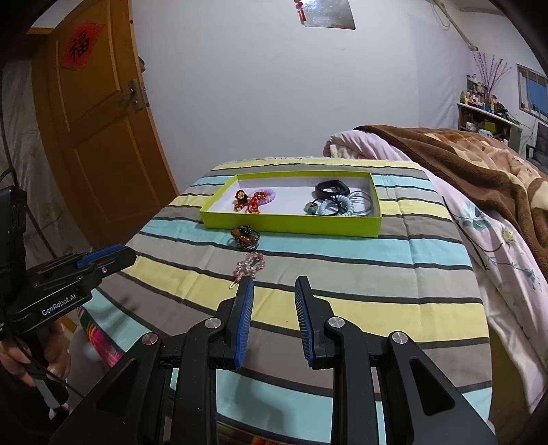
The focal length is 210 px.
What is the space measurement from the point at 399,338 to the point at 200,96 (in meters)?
1.48

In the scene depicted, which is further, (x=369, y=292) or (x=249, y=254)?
(x=249, y=254)

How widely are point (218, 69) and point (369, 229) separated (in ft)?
4.44

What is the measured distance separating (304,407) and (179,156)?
60.52 inches

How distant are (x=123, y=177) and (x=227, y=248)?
45.32 inches

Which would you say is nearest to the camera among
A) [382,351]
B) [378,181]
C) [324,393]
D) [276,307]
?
[382,351]

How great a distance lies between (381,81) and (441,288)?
5.476 ft

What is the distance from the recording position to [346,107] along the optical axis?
1267 mm

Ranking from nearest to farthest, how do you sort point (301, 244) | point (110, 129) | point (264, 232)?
1. point (301, 244)
2. point (264, 232)
3. point (110, 129)

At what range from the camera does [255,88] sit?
113.3cm

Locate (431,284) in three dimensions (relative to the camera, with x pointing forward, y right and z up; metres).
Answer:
(0.183, 0.182, -0.062)

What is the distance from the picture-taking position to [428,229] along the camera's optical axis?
24.6 centimetres

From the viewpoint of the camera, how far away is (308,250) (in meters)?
0.27

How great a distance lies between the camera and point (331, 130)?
4.476 feet

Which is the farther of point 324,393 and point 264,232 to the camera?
point 264,232

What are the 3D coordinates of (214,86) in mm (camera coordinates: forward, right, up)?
(1088, -368, 918)

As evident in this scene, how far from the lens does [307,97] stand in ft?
3.95

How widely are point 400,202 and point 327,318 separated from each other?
0.32m

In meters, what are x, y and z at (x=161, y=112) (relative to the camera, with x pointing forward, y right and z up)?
(1.122, -0.748, 0.796)

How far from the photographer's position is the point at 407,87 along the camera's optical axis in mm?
1166

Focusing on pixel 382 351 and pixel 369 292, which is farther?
pixel 369 292

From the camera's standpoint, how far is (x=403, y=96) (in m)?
1.22

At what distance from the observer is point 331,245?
27.0 cm
